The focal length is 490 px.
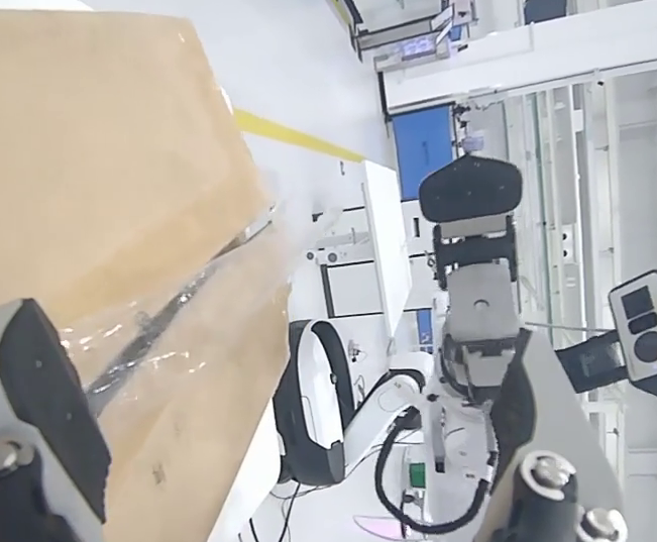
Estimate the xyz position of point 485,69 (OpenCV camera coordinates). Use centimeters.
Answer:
(189.6, -244.4, 621.1)

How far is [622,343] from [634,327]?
0.01 meters

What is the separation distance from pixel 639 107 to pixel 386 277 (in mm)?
6287

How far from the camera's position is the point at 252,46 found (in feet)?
8.02

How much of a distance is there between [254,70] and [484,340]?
2.41m

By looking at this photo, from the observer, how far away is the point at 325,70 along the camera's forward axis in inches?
151.79

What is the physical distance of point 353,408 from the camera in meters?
2.28

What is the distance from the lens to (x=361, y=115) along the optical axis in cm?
515.6

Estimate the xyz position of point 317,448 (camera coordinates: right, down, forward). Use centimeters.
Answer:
(-4.2, 73.1, 193.2)

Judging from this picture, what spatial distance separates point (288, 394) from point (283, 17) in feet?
7.50

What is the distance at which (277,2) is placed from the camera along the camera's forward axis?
290.6 cm

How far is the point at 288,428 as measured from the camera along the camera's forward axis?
6.342ft

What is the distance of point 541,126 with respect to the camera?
7.00 m

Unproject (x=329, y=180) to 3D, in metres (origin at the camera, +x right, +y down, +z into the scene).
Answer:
(0.005, -0.652, 3.577)

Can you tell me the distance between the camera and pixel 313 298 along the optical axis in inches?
116.41

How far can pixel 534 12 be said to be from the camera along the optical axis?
20.499 feet
